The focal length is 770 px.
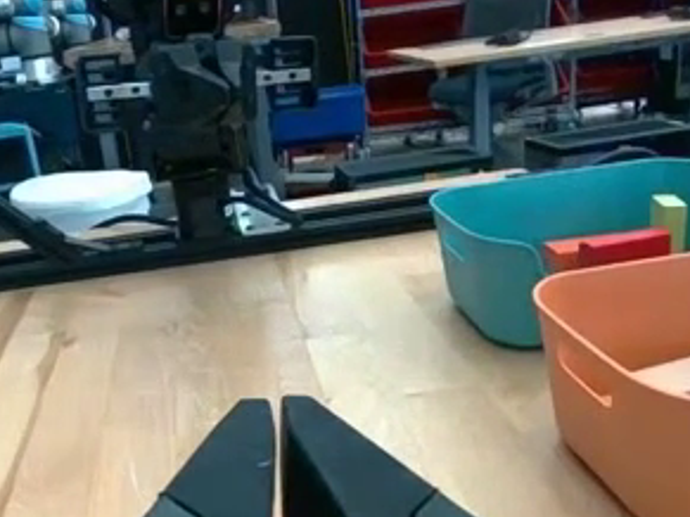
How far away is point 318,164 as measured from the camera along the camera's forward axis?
143.30 inches

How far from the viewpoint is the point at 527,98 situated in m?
3.865

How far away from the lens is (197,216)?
742mm

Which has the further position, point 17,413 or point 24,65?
point 24,65

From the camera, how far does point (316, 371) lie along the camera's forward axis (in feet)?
1.687

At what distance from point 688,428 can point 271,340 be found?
310mm

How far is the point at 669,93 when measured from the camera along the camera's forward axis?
13.859ft

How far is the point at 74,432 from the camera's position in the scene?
0.453m

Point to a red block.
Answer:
[615,245]

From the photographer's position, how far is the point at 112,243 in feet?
2.502

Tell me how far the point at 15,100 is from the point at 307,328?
91.07 inches

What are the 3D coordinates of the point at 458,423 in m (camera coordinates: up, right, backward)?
(-0.093, 0.061, -0.446)

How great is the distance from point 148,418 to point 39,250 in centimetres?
32.8

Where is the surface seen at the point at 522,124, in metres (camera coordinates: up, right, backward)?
(0.627, 0.810, -3.888)

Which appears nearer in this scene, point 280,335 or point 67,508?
point 67,508

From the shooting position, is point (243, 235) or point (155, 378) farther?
point (243, 235)

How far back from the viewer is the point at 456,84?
11.969 ft

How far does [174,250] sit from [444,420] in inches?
14.93
